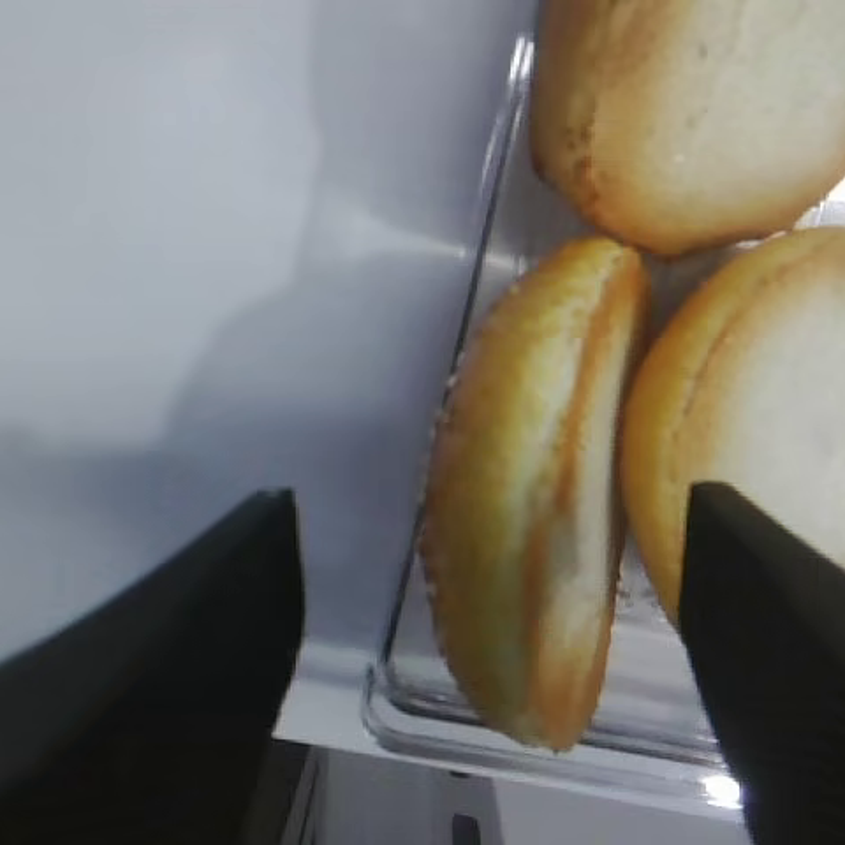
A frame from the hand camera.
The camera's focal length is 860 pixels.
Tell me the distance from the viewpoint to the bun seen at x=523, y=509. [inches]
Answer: 5.0 in.
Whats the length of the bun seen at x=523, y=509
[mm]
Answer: 79 mm.
